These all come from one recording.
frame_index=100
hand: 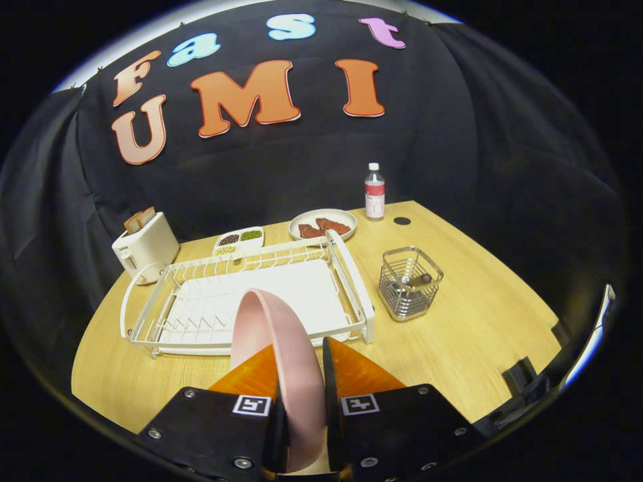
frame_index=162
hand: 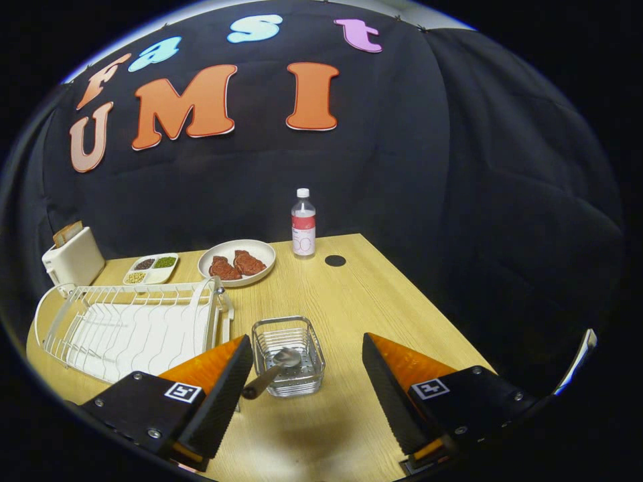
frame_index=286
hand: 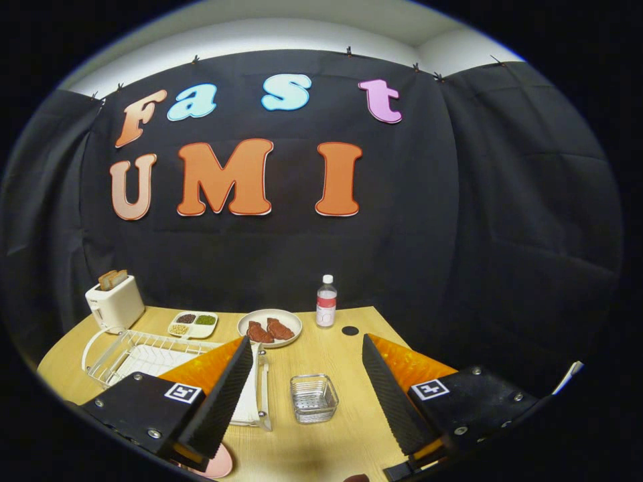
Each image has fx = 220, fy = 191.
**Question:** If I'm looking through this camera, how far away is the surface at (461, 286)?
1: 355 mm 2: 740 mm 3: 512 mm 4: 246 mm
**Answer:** 2

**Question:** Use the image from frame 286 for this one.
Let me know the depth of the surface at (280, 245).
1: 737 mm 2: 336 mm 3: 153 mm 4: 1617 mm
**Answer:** 1

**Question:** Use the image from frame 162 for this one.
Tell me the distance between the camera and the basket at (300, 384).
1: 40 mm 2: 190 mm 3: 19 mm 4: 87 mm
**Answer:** 2

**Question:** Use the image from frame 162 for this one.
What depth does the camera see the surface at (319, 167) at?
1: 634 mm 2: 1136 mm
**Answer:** 1

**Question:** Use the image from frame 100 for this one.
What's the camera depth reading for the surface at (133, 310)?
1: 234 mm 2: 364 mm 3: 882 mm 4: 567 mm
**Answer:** 2

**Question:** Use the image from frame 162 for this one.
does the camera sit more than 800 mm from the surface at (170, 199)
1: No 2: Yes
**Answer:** 1

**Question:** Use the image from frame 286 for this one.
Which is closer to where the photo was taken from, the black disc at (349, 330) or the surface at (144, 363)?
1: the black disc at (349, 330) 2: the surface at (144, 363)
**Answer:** 2

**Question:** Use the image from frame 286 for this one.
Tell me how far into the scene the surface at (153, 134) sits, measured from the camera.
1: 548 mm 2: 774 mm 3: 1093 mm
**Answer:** 1

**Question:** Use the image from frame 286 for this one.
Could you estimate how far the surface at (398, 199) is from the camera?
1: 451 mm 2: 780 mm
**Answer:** 2

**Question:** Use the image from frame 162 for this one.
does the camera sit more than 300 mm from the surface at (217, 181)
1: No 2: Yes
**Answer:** 2

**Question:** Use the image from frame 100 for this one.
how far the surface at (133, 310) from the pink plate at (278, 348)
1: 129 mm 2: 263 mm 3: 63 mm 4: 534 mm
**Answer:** 4

